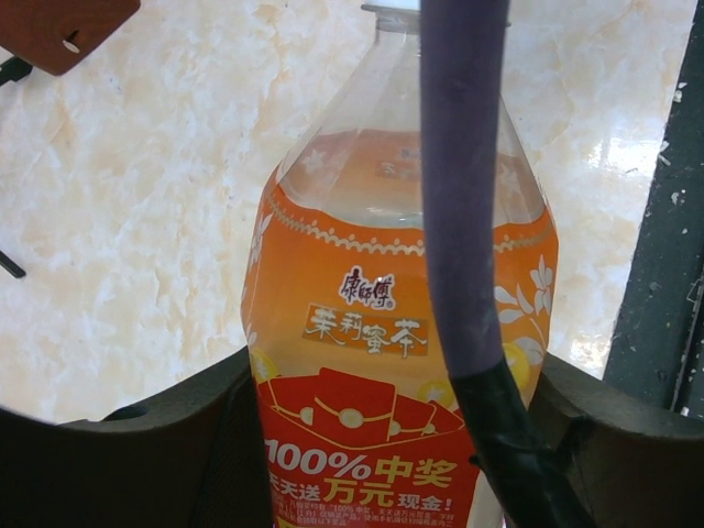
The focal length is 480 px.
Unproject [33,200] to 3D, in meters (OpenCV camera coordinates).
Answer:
(-0.270, -0.054, 0.424)

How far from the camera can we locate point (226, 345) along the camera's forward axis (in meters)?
0.339

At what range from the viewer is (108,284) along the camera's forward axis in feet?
1.261

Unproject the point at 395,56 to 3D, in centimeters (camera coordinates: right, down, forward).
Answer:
(0.9, -4.2, 9.5)

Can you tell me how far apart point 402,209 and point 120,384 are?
354 millimetres

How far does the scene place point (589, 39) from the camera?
26.6cm

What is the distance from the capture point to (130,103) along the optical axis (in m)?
0.394

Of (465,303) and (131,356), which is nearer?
(465,303)

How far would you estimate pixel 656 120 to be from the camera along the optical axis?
24.9 cm

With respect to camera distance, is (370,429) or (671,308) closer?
(370,429)

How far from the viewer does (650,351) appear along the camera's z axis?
24.3cm

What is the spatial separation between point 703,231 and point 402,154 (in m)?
0.235

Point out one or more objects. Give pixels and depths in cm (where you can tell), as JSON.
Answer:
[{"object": "cable", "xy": [460, 197]}, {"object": "gripped bottle", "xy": [381, 330], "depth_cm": 8.3}]

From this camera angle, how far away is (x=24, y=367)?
410 mm

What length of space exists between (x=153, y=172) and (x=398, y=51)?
0.327 meters

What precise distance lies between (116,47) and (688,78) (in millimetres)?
419

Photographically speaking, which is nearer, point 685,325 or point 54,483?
point 54,483

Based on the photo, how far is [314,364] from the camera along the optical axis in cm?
8.8
